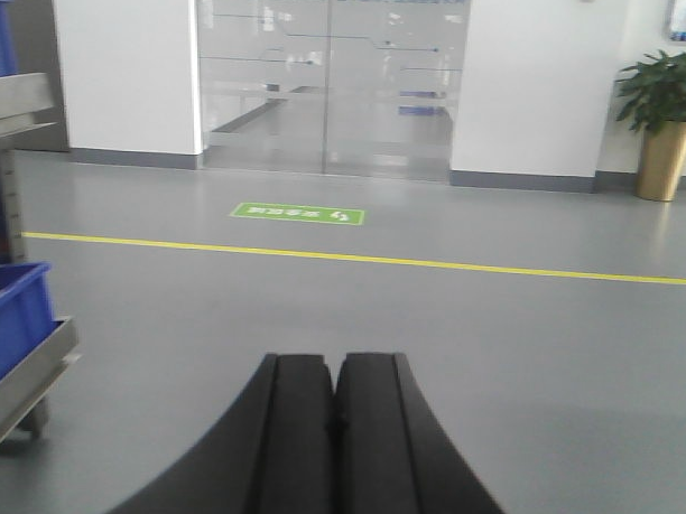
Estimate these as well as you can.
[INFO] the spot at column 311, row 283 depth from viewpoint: 2.31 m
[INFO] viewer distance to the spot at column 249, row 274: 2.37 m
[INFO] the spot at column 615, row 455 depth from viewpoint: 1.47 m
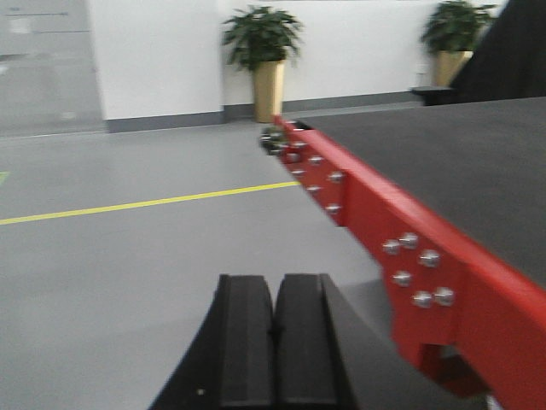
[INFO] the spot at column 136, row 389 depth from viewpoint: 1.23 m
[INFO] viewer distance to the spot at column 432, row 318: 0.43 m
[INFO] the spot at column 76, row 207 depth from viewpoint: 2.32 m
